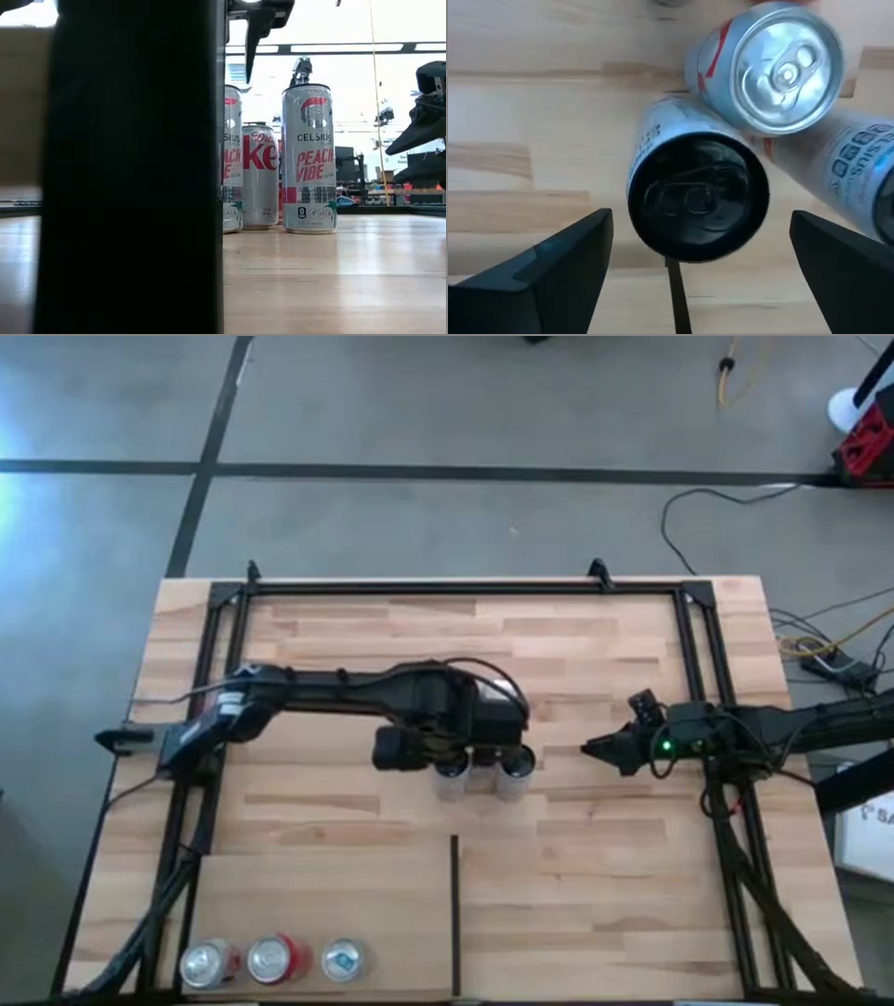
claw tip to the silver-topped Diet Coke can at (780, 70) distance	77 mm
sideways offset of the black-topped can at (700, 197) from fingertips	Left 1 mm
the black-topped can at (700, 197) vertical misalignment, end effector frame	Up 7 mm
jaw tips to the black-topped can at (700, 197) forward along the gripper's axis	6 mm
